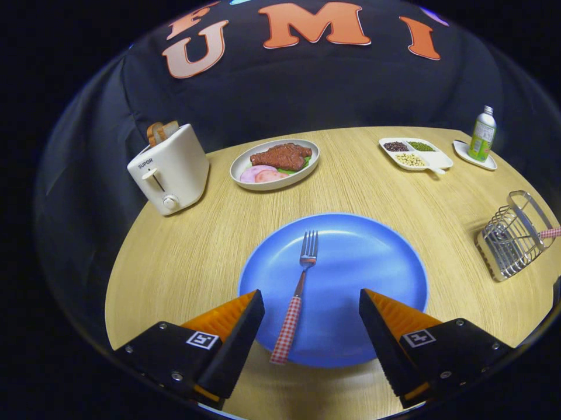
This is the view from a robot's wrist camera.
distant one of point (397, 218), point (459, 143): Point (459, 143)
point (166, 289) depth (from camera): 23.8 cm
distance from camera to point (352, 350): 12.1 cm
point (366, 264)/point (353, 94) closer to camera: Point (366, 264)
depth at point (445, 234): 18.8 cm
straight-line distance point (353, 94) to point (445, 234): 56.8 cm
